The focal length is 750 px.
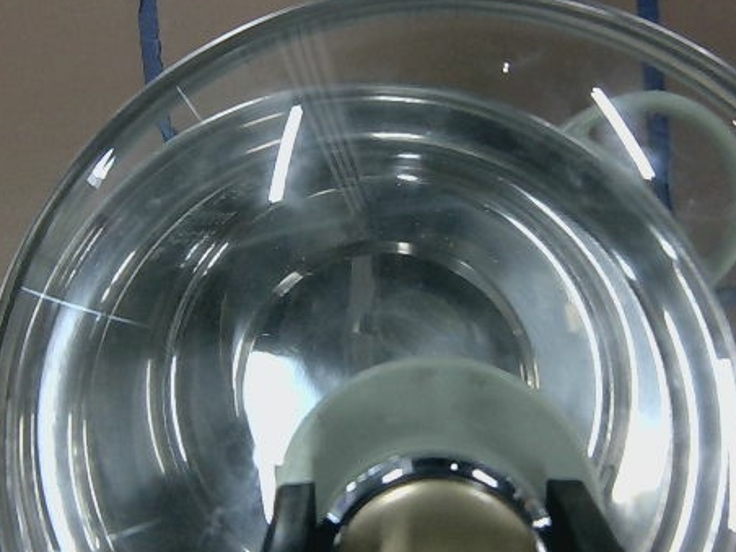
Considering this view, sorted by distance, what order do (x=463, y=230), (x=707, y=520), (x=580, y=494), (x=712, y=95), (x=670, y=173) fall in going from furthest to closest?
(x=670, y=173) → (x=463, y=230) → (x=707, y=520) → (x=712, y=95) → (x=580, y=494)

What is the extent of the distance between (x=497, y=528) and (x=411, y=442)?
24 millimetres

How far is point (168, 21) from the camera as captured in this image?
368mm

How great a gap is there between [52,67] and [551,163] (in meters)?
0.265

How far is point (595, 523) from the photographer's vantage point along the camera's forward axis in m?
0.133

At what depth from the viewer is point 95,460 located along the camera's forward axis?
229mm

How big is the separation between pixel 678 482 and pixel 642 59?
0.147 metres

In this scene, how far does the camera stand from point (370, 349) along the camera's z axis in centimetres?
30.2

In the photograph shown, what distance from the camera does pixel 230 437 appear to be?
0.933 ft

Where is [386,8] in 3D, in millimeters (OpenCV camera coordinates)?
(5, -74, 204)

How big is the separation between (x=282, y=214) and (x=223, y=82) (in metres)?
0.065

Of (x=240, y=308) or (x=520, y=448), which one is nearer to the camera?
(x=520, y=448)

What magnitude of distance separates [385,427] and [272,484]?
125 mm

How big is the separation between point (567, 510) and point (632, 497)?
15.5cm

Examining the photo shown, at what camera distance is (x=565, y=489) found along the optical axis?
145 millimetres

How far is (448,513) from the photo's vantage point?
0.138m

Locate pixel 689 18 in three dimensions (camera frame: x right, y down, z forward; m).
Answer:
(0.152, -0.121, 0.348)

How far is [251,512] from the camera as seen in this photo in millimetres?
277

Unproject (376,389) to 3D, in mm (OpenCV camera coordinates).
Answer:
(2, 25, 166)

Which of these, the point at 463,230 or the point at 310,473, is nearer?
the point at 310,473

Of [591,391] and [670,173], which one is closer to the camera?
[591,391]

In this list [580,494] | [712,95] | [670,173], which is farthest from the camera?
[670,173]

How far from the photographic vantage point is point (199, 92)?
0.207m
